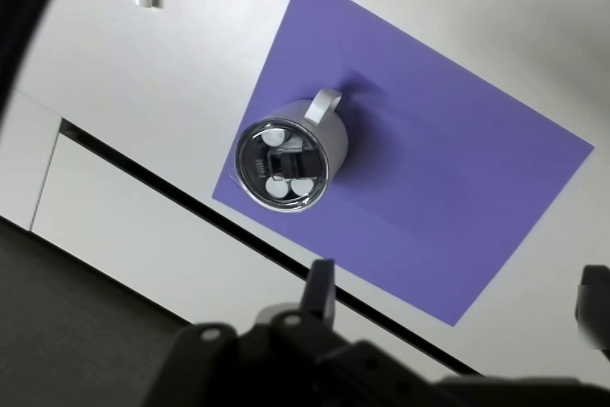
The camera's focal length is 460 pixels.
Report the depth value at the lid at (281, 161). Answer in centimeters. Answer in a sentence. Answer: The estimated depth of the lid at (281, 161) from the camera is 40.2 cm.
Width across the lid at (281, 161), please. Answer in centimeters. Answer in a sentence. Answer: To fit around the lid at (281, 161), the fingers should spread 8.1 cm.
